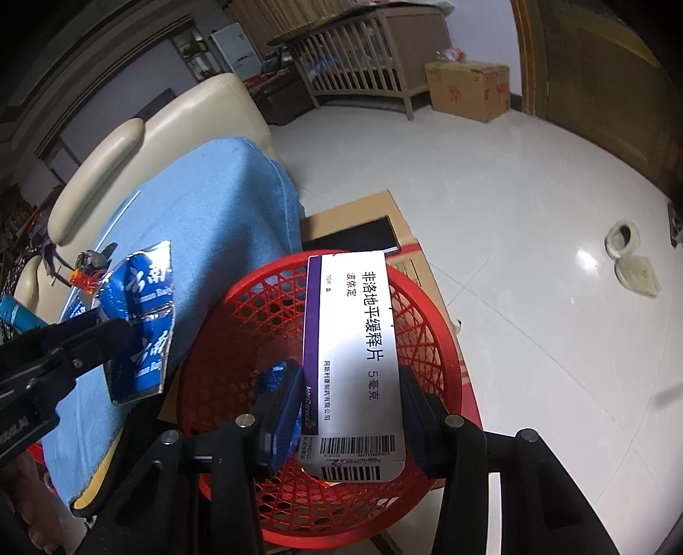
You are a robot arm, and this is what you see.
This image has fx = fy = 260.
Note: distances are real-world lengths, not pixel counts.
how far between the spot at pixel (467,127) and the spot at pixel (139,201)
170.4 centimeters

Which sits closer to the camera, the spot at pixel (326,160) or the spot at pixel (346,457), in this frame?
the spot at pixel (346,457)

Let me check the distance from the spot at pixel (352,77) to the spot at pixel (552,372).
221.5 centimeters

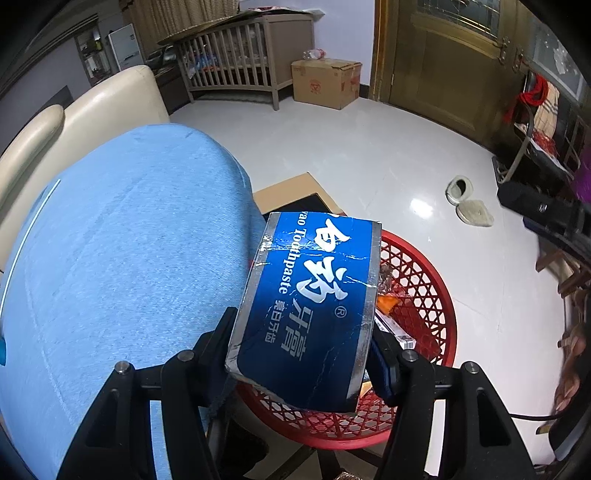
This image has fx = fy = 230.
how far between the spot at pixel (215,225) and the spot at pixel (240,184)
6.4 centimeters

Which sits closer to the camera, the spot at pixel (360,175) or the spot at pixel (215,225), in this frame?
the spot at pixel (215,225)

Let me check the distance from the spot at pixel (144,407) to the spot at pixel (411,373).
9.4 centimeters

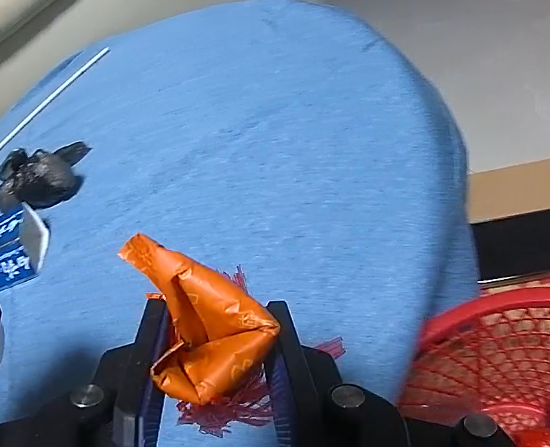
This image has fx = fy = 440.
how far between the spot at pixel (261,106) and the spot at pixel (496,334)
28.0 centimeters

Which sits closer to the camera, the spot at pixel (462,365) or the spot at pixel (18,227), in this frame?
the spot at pixel (462,365)

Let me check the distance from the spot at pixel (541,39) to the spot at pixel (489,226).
120.8 centimeters

